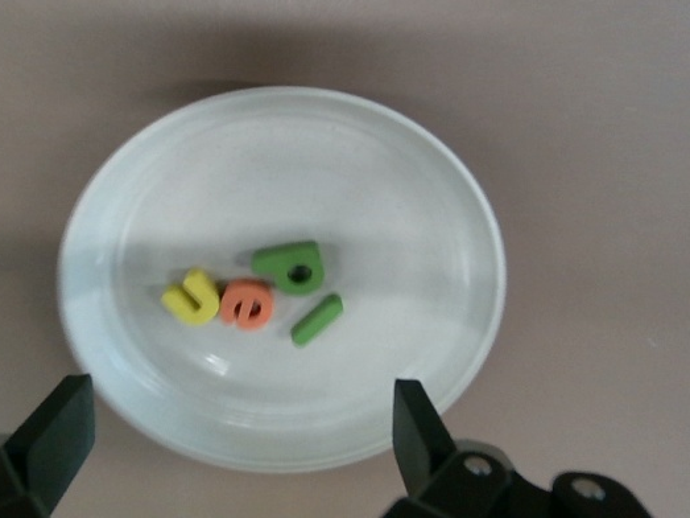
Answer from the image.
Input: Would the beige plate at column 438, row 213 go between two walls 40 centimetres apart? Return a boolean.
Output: True
